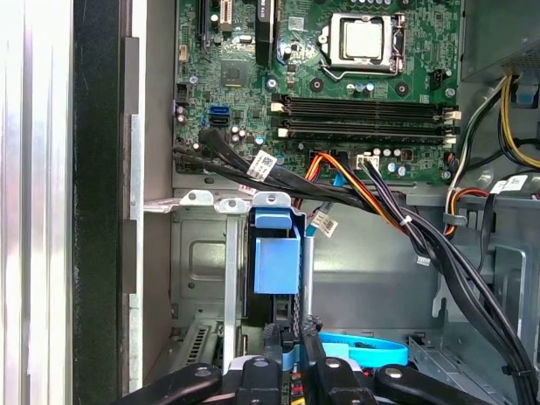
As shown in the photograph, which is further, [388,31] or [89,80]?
[388,31]

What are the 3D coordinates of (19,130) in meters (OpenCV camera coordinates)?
(-0.224, -0.064, 0.306)

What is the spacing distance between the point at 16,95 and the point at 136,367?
0.926 feet

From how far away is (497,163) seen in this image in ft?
1.042

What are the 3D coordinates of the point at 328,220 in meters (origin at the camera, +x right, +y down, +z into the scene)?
(0.045, 0.014, 0.265)

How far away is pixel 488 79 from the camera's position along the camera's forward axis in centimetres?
30.4

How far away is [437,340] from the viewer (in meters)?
0.322

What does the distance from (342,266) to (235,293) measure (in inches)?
7.23

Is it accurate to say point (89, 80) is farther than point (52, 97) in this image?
No

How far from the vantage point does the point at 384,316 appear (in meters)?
0.330

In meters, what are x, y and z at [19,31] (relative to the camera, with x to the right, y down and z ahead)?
(-0.221, -0.151, 0.302)

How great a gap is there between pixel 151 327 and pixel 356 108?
9.23 inches

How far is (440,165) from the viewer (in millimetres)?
308

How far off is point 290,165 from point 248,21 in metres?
0.128

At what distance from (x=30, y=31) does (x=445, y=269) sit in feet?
1.276

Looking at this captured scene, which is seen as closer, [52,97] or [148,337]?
[148,337]

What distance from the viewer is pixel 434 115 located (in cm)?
29.6

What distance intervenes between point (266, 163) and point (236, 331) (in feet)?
0.356

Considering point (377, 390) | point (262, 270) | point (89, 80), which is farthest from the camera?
point (262, 270)

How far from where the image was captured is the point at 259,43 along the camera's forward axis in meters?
0.234

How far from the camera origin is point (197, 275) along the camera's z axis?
0.315 meters

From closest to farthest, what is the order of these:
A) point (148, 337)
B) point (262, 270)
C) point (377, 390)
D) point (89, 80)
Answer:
1. point (377, 390)
2. point (89, 80)
3. point (262, 270)
4. point (148, 337)

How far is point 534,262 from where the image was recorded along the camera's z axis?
0.216 meters
